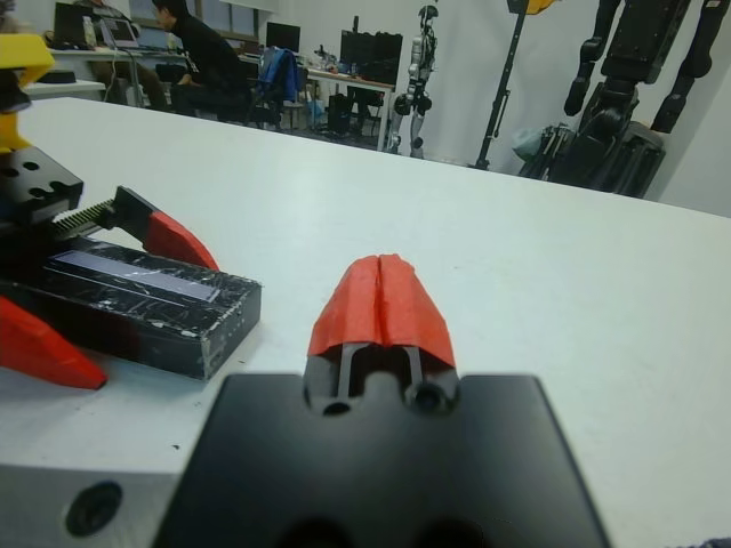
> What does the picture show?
A robot gripper's closed fingertips point over a white table, while another gripper at the left holds a block-like object, with people at desks and robots in the background.
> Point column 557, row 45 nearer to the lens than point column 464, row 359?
No.
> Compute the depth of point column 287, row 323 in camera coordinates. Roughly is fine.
20cm.
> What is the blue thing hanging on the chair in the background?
A jacket
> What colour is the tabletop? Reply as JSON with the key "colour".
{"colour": "white"}
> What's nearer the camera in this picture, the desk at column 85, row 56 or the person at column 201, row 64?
The desk.
